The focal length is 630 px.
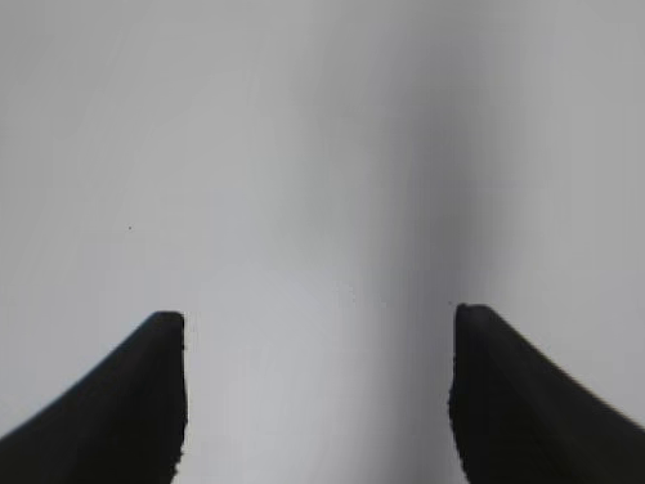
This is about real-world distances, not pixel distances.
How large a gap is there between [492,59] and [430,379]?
0.20 metres

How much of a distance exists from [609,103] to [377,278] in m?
0.17

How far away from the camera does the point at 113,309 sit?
382 millimetres

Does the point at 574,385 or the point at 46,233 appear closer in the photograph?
the point at 574,385

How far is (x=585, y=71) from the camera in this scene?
378mm

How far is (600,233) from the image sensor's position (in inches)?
14.91

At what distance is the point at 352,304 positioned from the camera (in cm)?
38.1

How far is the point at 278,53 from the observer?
37.9 centimetres

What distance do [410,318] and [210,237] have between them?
0.13 m

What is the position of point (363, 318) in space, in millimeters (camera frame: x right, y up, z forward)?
(25, -46, 381)

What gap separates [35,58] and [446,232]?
0.878ft

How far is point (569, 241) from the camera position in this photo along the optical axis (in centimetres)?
37.9

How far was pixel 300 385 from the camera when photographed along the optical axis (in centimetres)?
38.2

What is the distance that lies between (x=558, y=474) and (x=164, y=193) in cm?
33.5

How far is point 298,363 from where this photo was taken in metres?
0.38

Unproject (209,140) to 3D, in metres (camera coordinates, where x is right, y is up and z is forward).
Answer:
(-0.068, 0.061, 0.380)

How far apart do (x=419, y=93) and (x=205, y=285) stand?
0.17 metres

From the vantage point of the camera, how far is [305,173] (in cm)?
38.0

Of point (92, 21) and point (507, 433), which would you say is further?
point (92, 21)

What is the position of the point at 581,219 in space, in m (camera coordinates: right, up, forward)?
(0.155, 0.014, 0.379)

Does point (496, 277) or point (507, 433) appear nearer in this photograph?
point (507, 433)
